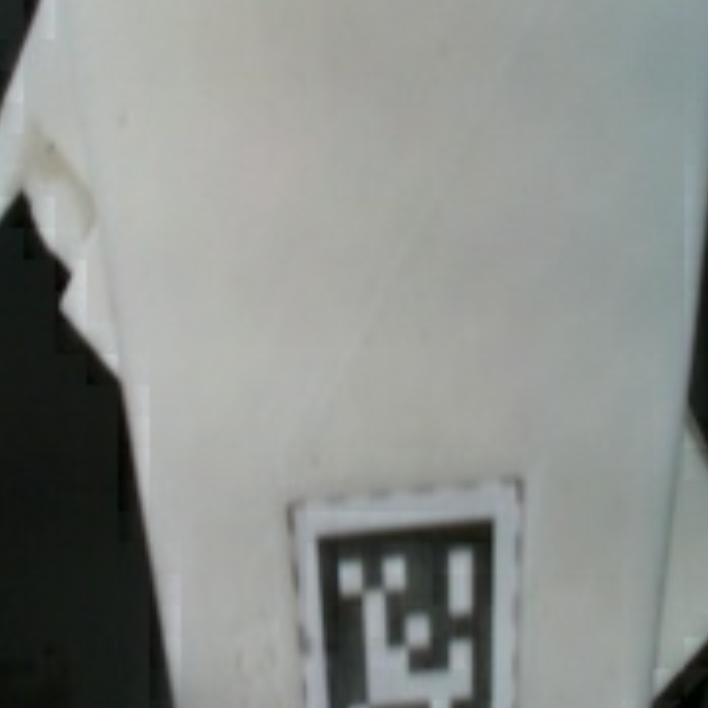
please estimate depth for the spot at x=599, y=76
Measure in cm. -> 5.4 centimetres
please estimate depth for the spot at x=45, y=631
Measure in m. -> 0.292 metres
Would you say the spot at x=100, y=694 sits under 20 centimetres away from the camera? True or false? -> false
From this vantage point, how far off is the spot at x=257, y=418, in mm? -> 63 millimetres
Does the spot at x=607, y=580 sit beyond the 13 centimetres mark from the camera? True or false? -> false
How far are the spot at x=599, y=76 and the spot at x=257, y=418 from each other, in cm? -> 3.6 centimetres
